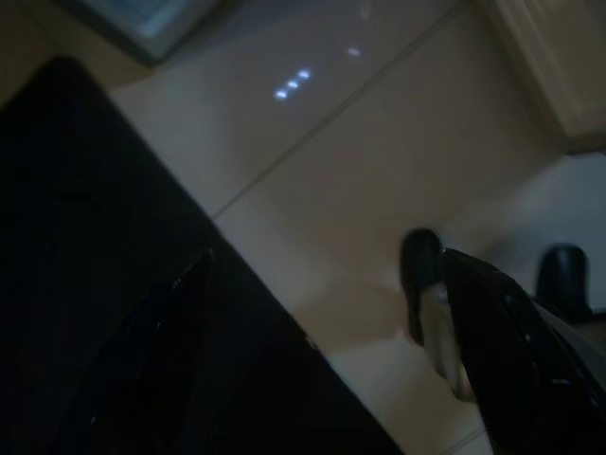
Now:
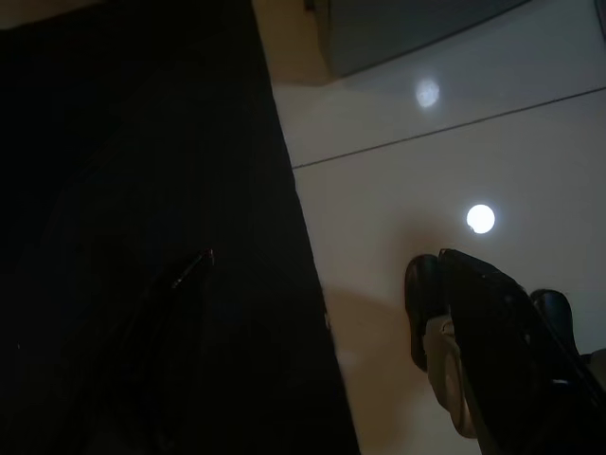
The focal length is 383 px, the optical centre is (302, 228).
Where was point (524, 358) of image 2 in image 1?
on the gripper
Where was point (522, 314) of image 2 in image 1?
on the gripper
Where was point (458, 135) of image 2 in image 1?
[369, 125]
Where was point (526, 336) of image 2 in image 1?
on the gripper
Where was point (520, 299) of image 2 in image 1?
on the gripper
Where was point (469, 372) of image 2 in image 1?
on the gripper
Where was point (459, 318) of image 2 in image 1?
on the gripper
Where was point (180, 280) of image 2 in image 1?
on the gripper
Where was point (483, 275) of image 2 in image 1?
on the gripper
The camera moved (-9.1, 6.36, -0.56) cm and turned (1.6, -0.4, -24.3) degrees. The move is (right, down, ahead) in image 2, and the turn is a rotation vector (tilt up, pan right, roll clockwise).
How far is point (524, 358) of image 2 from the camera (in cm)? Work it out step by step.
In image 1: it moves with the camera, so can't triangulate
Depth by eye ≈ 7.0 cm
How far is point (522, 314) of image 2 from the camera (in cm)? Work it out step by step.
In image 1: it moves with the camera, so can't triangulate
Depth by eye ≈ 7.5 cm
